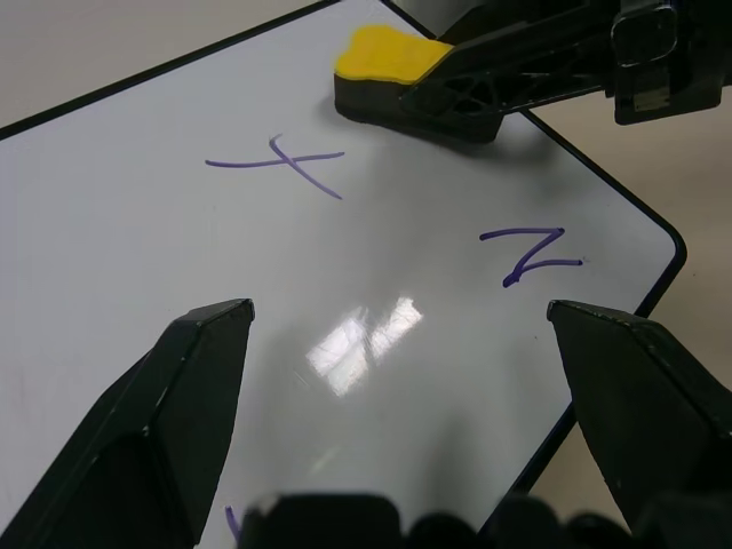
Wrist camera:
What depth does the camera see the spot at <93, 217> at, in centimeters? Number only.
15
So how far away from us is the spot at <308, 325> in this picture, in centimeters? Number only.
15
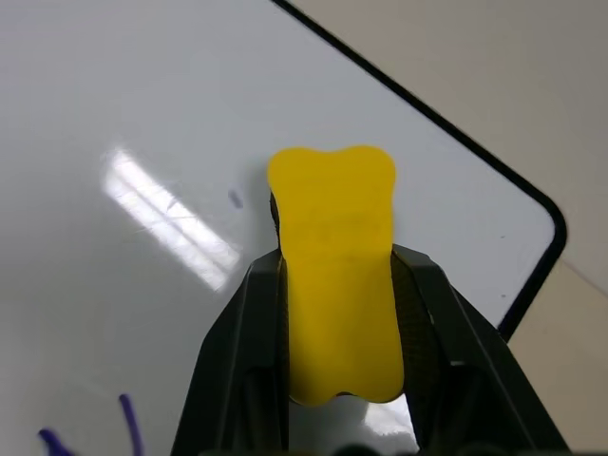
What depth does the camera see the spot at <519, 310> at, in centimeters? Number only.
12
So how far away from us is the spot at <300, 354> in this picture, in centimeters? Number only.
9
